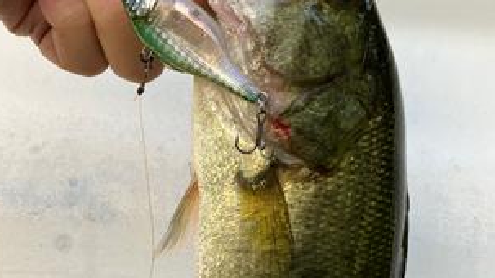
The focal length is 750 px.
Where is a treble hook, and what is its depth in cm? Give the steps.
Position in the image: (258, 138)
Endpoints: (252, 152), (262, 107)
Size in the image = √((262 − 252)² + (152 − 107)²) = 46 px
Physical size ≈ 1.6 cm
Depth = focal length × physical size / size in the image = 750 × 1.6 / 46 = 26.1 cm
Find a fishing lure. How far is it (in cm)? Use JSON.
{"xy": [182, 35], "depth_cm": 24.1}
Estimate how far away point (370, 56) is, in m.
0.27
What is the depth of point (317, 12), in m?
0.26
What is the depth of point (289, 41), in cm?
25.7
